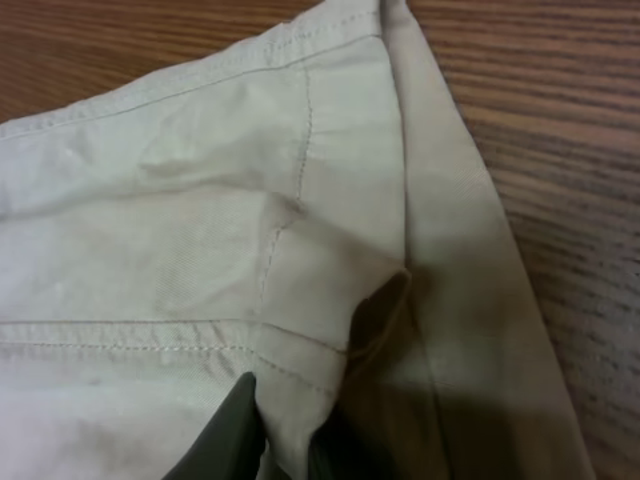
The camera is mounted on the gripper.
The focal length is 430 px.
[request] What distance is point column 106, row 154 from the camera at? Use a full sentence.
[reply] Looking through the camera, point column 106, row 154 is about 0.158 m away.
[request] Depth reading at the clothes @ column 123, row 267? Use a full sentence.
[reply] The clothes @ column 123, row 267 lie at roughly 0.142 m from the camera.
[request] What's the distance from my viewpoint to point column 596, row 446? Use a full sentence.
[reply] The distance from the camera to point column 596, row 446 is 0.093 m.
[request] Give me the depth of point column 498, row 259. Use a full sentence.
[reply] The distance from the camera to point column 498, row 259 is 0.105 m.
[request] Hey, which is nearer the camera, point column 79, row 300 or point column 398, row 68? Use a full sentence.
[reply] When point column 79, row 300 and point column 398, row 68 are compared by distance to the camera, the closer is point column 398, row 68.
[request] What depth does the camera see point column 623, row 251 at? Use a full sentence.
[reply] From the lens, point column 623, row 251 is about 0.100 m away.
